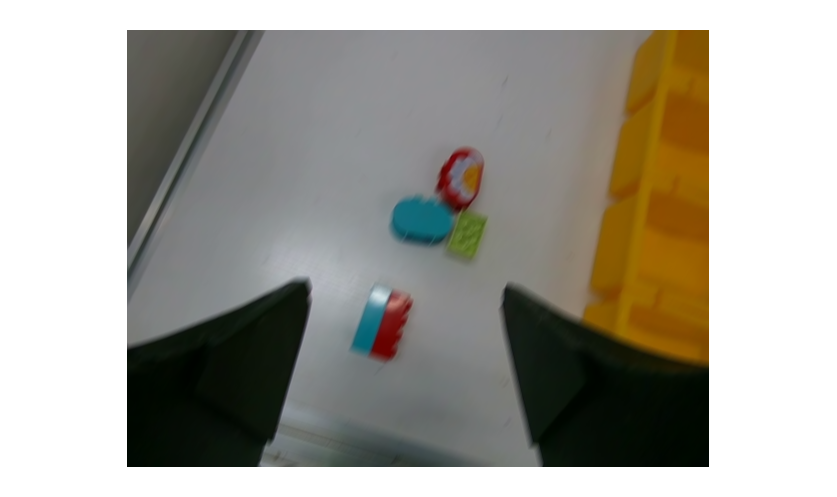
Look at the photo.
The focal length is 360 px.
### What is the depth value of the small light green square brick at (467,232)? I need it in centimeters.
38.1 cm

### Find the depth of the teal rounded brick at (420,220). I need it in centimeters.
36.9 cm

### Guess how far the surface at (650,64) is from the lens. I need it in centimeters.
42.1 cm

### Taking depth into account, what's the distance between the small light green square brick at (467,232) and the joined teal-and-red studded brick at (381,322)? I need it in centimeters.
13.0 cm

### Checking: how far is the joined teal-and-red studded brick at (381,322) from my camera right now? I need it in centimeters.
34.4 cm

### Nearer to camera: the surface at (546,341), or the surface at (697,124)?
The surface at (546,341)

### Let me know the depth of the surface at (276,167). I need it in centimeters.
39.6 cm

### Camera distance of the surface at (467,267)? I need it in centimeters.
39.7 cm

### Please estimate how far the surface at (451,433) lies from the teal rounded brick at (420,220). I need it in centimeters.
22.0 cm

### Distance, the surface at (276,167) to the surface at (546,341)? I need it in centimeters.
37.4 cm

